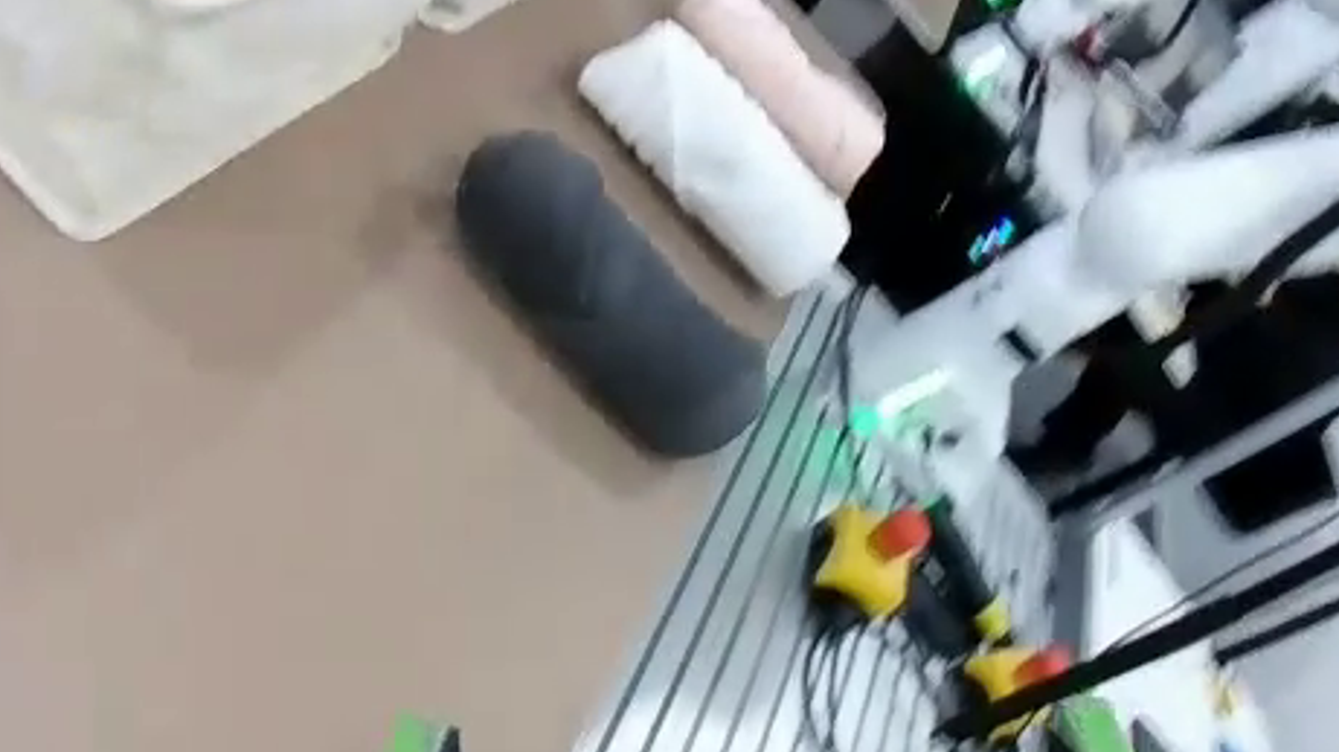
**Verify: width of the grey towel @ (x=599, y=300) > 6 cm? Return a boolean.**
True

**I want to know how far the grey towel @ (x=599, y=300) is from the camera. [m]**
0.546 m.

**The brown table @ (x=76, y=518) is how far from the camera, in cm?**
34.1 cm.

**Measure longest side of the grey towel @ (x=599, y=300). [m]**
0.212 m.

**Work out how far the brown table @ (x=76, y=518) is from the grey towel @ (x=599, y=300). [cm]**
28.8 cm.

